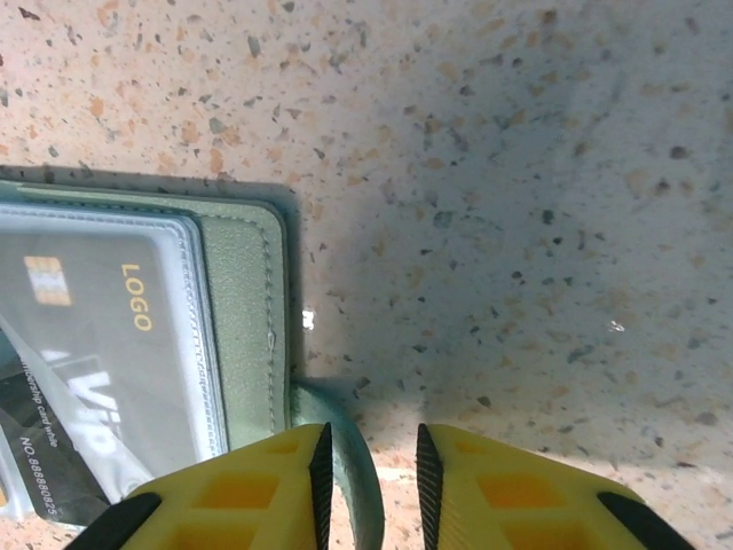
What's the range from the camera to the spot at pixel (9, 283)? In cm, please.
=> 10.1 cm
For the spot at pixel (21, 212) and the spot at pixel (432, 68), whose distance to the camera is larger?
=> the spot at pixel (21, 212)
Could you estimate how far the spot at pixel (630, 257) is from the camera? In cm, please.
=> 7.7 cm
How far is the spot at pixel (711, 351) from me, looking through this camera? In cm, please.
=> 8.0 cm
